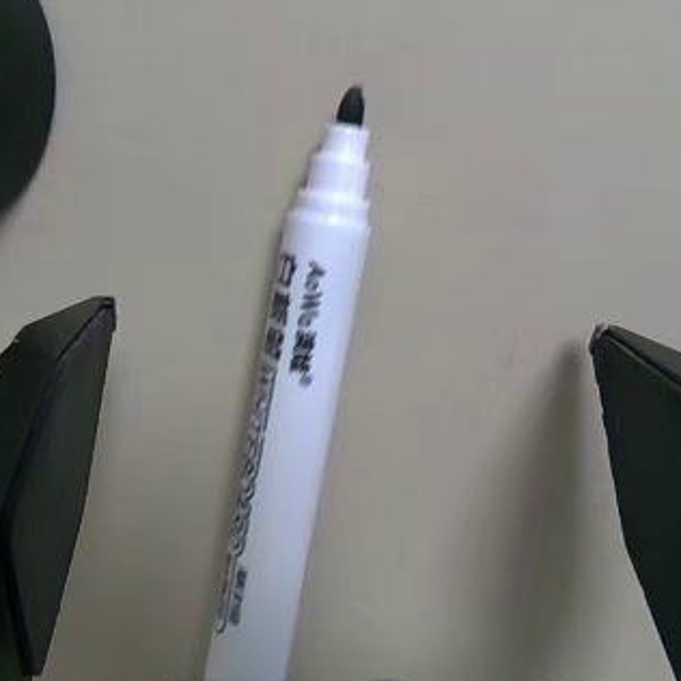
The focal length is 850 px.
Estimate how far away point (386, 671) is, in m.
0.15
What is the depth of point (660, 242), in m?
0.13
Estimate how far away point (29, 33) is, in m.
0.14
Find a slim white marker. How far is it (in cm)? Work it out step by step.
Location: (285, 425)
Opposite edges: (253, 379), (336, 394)
Apparent size = √((336 − 253)² + (394 − 379)²) = 84 px
Real size ≈ 1.4 cm
Distance = focal length × real size / apparent size = 850 × 1.4 / 84 = 14.2 cm
